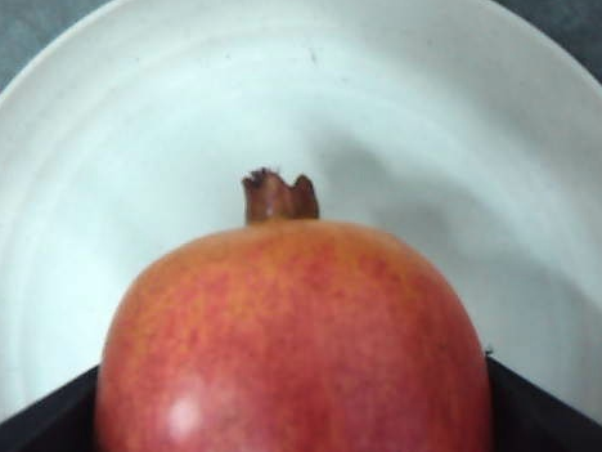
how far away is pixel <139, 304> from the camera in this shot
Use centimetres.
9.8 centimetres
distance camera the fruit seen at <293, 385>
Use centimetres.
8.3 centimetres
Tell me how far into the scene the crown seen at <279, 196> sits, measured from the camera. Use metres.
0.114 metres
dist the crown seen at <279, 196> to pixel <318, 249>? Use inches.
0.8 inches
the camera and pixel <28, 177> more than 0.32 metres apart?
no
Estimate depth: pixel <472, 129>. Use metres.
0.154 metres
